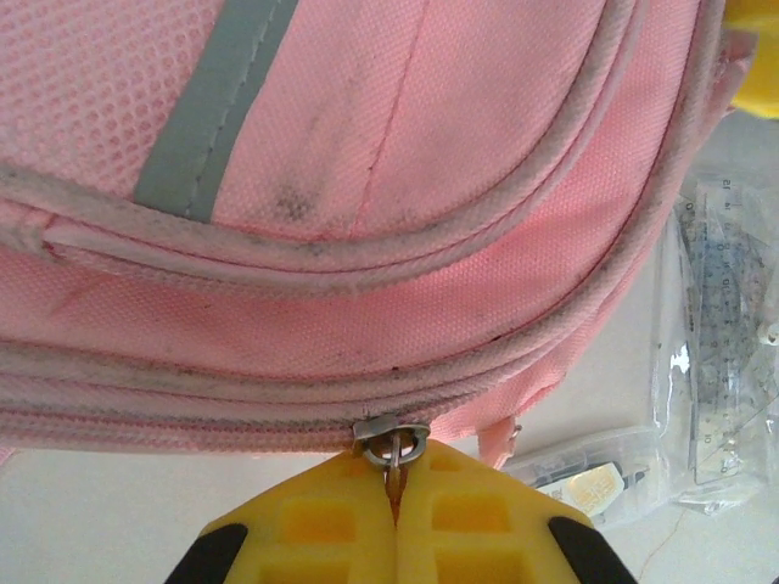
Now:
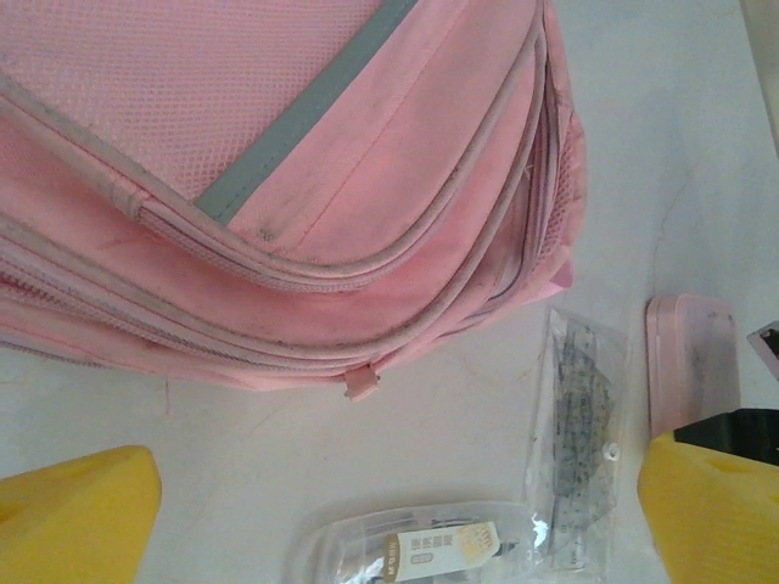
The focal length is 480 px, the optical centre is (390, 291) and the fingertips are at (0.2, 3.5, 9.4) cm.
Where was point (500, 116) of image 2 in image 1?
out of view
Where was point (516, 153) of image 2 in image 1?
out of view
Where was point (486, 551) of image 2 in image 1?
[607, 495]
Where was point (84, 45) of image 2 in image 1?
out of view
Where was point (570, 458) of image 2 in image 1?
[710, 356]
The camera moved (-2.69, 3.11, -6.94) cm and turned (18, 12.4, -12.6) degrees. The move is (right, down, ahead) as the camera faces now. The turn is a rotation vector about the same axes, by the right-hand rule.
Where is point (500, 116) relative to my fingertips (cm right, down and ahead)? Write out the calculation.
In image 1: out of view, so can't triangulate
Estimated depth ≈ 18.6 cm
Right of the camera = (x - centre x) × depth / focal length = (500 - 390) × 18.6 / 480 = 4.3 cm
Down from the camera = (y - centre y) × depth / focal length = (116 - 291) × 18.6 / 480 = -6.8 cm
Offset = (right, down, depth) - fingertips = (4.3, -6.8, 18.6) - (0.2, 3.5, 9.4) = (4.1, -10.3, 9.2) cm
Between the fingers? no
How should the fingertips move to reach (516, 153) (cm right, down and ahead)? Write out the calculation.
In image 1: out of view, so can't triangulate
Estimated depth ≈ 19.6 cm
Right of the camera = (x - centre x) × depth / focal length = (516 - 390) × 19.6 / 480 = 5.1 cm
Down from the camera = (y - centre y) × depth / focal length = (153 - 291) × 19.6 / 480 = -5.6 cm
Offset = (right, down, depth) - fingertips = (5.1, -5.6, 19.6) - (0.2, 3.5, 9.4) = (4.9, -9.1, 10.2) cm
Between the fingers? no
